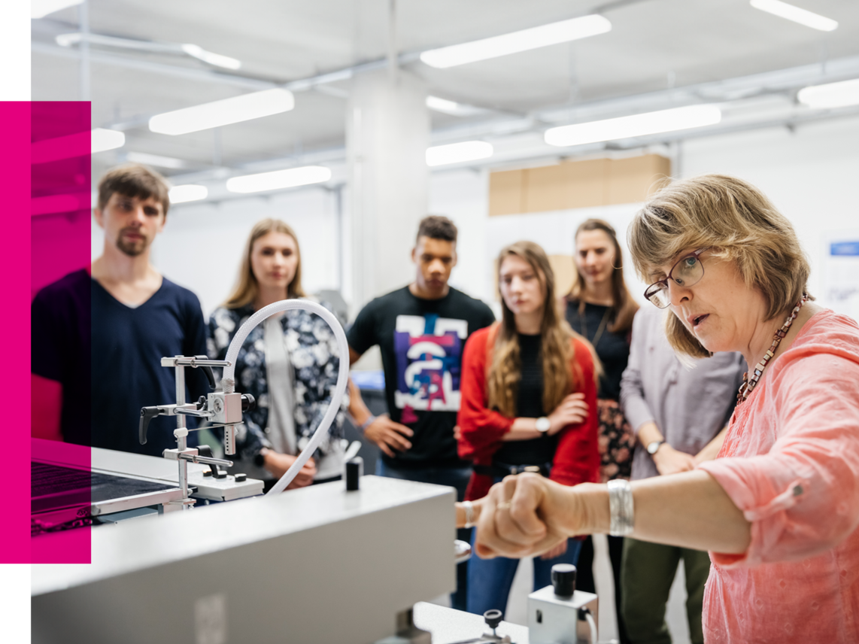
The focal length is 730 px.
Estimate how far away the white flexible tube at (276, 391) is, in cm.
121.6
